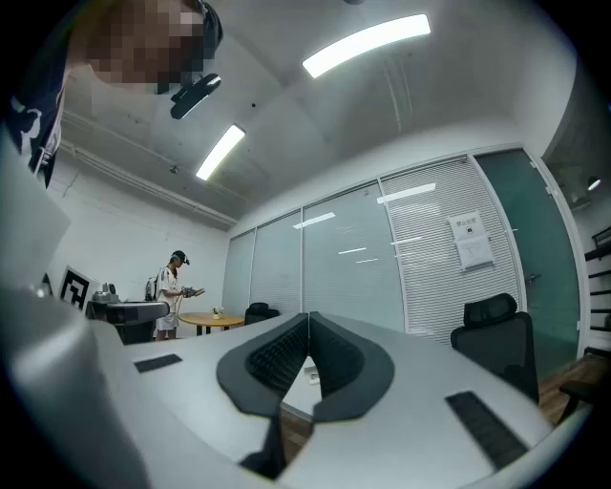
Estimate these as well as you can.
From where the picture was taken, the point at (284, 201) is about 2.35 metres away.
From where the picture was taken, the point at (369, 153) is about 1.62 metres away.
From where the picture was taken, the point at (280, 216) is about 2.27 metres away.
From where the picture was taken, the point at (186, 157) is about 2.27 metres away.
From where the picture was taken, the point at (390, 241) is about 1.25 metres away.
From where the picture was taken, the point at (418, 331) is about 0.89 metres away.
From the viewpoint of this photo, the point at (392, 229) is 1.25 metres away.
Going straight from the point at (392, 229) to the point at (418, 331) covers 0.93 metres.
